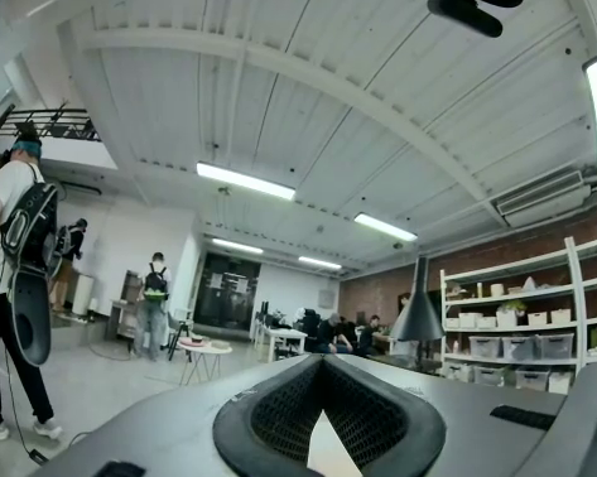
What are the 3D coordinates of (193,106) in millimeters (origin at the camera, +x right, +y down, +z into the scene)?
(-1119, -1409, 1739)

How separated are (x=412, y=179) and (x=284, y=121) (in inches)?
67.81

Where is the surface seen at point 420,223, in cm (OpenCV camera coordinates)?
(223.0, -31.1, 311.5)

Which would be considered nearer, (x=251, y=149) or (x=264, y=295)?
(x=251, y=149)

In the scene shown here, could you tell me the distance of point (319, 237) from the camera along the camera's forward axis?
4.32 meters

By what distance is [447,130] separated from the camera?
149.0 centimetres

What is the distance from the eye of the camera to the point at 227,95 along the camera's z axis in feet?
5.34

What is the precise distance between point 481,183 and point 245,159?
3.17 metres

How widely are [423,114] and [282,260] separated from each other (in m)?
4.20

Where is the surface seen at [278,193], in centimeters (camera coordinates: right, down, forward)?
(-24.9, -55.1, 234.5)

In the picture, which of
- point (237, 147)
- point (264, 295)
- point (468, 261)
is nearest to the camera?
point (237, 147)

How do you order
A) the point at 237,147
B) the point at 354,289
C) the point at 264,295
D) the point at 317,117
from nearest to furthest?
1. the point at 317,117
2. the point at 237,147
3. the point at 264,295
4. the point at 354,289

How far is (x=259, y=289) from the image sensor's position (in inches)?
180.31

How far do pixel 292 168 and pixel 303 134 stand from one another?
569mm

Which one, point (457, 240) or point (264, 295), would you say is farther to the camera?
point (264, 295)

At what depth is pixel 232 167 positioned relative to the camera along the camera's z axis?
2612 mm

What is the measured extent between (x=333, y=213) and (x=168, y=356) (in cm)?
370.7

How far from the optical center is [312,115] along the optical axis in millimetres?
1761

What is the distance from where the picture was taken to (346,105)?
1595 millimetres

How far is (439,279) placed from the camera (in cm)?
331.3

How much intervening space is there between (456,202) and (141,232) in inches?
215.16

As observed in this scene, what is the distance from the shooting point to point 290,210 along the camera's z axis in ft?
11.22

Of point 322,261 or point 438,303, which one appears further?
point 322,261
